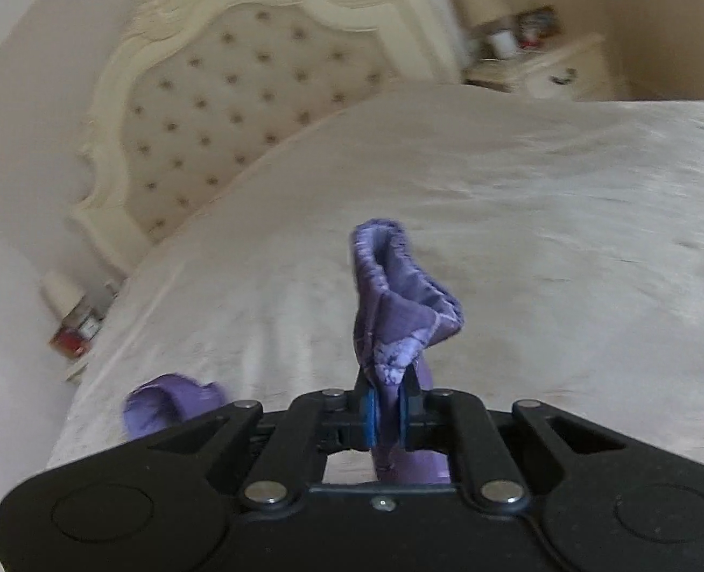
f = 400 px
Input: depth check: pixel 387,191 vs the bed at pixel 569,209, which is farther
Output: pixel 387,191
Input: If I'm looking through this camera, how far away is pixel 208,181? A rough figure will do.
Output: approx. 153 cm
Input: Is pixel 581,209 at less than 90 cm from the camera?
Output: yes
